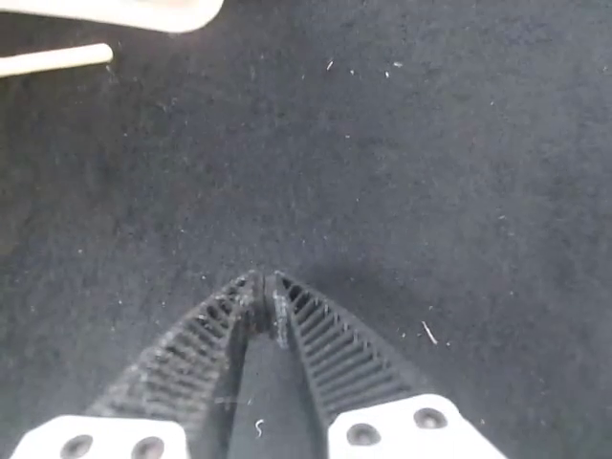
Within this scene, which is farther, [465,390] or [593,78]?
[593,78]

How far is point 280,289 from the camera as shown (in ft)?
0.40

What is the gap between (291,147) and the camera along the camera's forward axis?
158 millimetres

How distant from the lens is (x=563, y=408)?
149 millimetres

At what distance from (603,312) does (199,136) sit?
0.16m

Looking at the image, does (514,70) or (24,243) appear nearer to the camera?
(24,243)

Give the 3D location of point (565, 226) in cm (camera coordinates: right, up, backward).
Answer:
(9.8, -0.1, -16.1)

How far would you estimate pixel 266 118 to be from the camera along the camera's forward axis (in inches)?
6.28

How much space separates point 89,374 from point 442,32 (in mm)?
177

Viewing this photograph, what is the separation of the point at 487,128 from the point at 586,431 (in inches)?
4.43

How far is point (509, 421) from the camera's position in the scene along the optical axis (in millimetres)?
147

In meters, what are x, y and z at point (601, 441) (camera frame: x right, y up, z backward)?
(0.104, -0.076, -0.149)

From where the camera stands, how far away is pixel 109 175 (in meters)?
0.15

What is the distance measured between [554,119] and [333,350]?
0.13 metres

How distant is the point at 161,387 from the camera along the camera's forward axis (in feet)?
0.28

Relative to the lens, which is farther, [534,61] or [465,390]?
[534,61]

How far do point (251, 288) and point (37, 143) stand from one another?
0.312 ft

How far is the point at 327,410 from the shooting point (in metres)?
0.08

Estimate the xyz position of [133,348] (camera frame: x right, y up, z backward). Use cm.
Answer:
(-5.5, -4.1, -14.3)

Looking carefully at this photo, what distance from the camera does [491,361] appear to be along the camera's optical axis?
15.0 centimetres

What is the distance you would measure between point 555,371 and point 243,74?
15.4 cm
